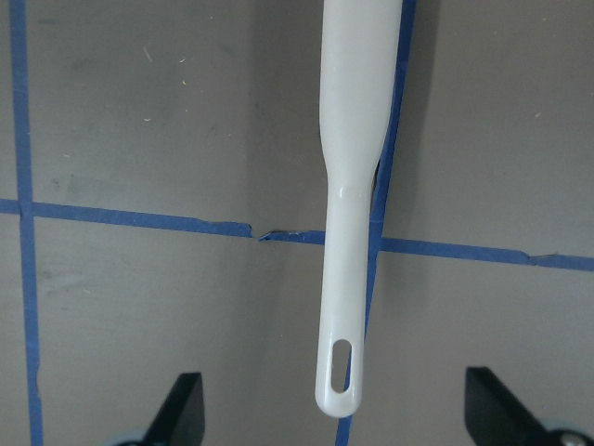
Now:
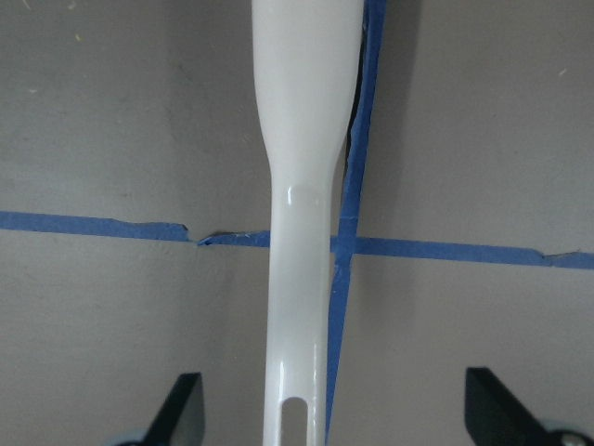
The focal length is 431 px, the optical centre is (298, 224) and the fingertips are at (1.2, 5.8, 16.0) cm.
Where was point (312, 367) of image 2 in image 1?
[355, 319]
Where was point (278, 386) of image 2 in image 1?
[331, 331]
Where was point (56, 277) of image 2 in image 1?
[145, 264]
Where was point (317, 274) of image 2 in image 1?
[361, 253]
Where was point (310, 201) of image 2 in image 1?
[357, 198]
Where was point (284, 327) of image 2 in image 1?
[336, 289]
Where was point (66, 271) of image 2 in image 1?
[154, 259]
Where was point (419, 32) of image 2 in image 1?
[431, 85]
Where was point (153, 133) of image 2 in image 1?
[232, 153]
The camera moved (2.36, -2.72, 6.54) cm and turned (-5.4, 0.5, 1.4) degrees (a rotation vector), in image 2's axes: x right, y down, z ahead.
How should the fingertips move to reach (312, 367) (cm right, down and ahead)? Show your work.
Match in image 1: (355, 319)
Lens distortion: small
With the camera's turn undone = (355, 319) rotated by (5.4, -0.5, -1.4) degrees = (352, 276)
Parallax in y = 276 - 367 = -91 px
Pixels from centre = 276 - 224 = 52 px
Depth = (focal length × move down - pixels from centre × move ahead) / parallax = (431 × (-2.72) - 52 × 6.54) / (-91) = (-1172.32 - 340.08) / (-91) = -1512.4 / (-91) = 16.6 cm
Right of the camera = (x - centre x) × depth / focal length = (312 - 298) × 16.6 / 431 = 0.5 cm
Down from the camera = (y - centre y) × depth / focal length = (367 - 224) × 16.6 / 431 = 5.5 cm
From the fingertips = (right, down, depth) - fingertips = (0.5, 5.5, 16.6) - (1.2, 5.8, 16.0) = (-0.7, -0.3, 0.6) cm
Is that point where the fingertips would close? maybe
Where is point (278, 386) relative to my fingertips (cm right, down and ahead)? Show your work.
Match in image 1: (331, 331)
Lens distortion: small
With the camera's turn undone = (331, 331) rotated by (5.4, -0.5, -1.4) degrees = (329, 288)
Parallax in y = 288 - 386 = -98 px
Pixels from centre = 288 - 224 = 64 px
Depth = (focal length × move down - pixels from centre × move ahead) / parallax = (431 × (-2.72) - 64 × 6.54) / (-98) = (-1172.32 - 418.56) / (-98) = -1590.88 / (-98) = 16.2 cm
Right of the camera = (x - centre x) × depth / focal length = (278 - 298) × 16.2 / 431 = -0.8 cm
Down from the camera = (y - centre y) × depth / focal length = (386 - 224) × 16.2 / 431 = 6.1 cm
From the fingertips = (right, down, depth) - fingertips = (-0.8, 6.1, 16.2) - (1.2, 5.8, 16.0) = (-2.0, 0.3, 0.2) cm
Is that point where the fingertips would close? yes
